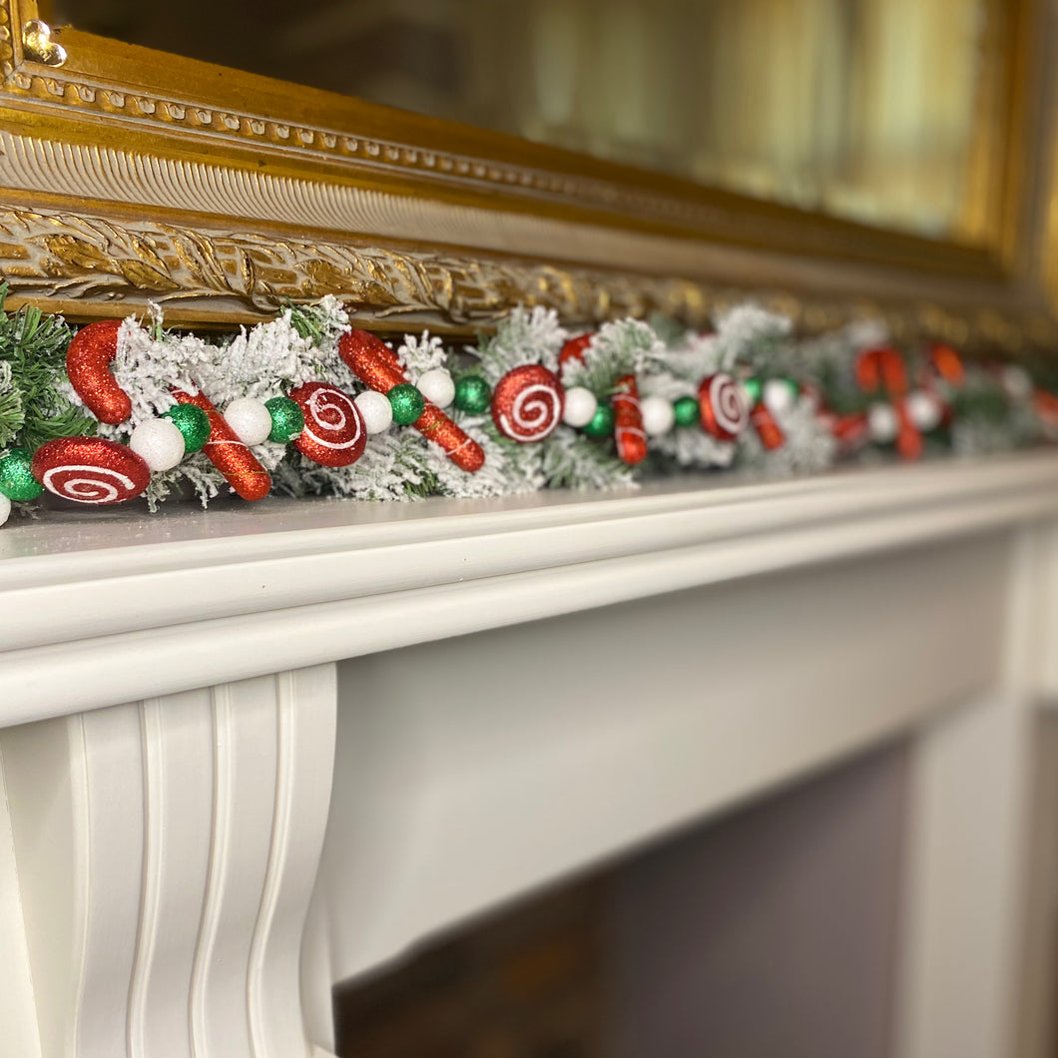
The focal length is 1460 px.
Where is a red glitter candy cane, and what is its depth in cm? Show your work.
Pixel: (393, 374)
Edges: (342, 334), (480, 468)
Span in pixels = √((480 - 342)² + (468 - 334)²) = 192 px
Physical span ≈ 10.8 cm
Distance = focal length × physical span / span in pixels = 1460 × 10.8 / 192 = 82.1 cm
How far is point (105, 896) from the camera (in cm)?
72.4
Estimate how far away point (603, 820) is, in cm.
103.7
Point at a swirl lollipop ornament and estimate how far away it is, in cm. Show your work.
Pixel: (329, 425)
Edges: (307, 382), (348, 465)
Span in pixels = √((348 - 307)² + (465 - 382)²) = 93 px
Physical span ≈ 5.0 cm
Distance = focal length × physical span / span in pixels = 1460 × 5.0 / 93 = 78.5 cm
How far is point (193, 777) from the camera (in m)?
0.73
